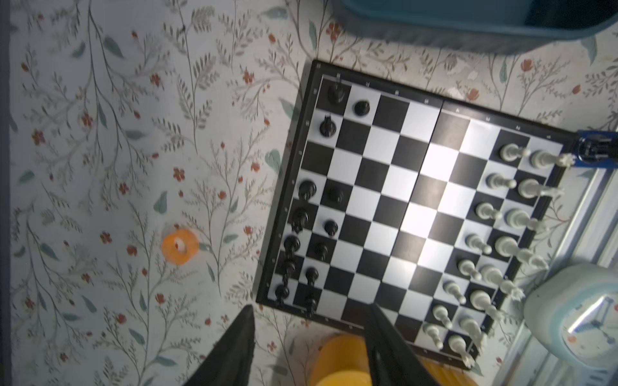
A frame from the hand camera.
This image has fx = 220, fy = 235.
If the robot moves its gripper to the right, does the gripper move away from the blurred teal tray at pixel (469, 29)?
nope
quick one: in the image, would the blurred teal tray at pixel (469, 29) go down or up to get to the board at pixel (417, 206)?
down
Relative to the gripper, is the board at pixel (417, 206) positioned on the left or the right in this image?
right
